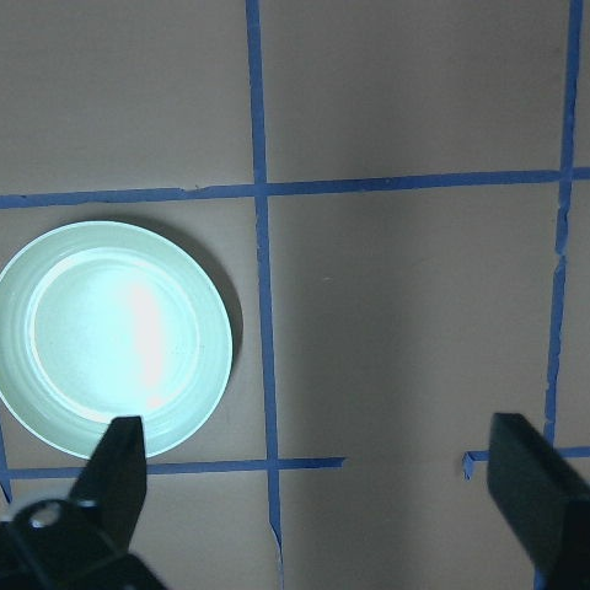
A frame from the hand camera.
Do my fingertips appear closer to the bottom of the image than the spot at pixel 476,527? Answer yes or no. no
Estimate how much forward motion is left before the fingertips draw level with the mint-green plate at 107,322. roughly 30.6 cm
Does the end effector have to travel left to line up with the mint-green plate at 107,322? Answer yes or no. yes
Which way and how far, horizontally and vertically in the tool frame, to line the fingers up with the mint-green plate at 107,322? left 15.5 cm, down 5.0 cm
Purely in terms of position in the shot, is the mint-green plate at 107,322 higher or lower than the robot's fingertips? higher
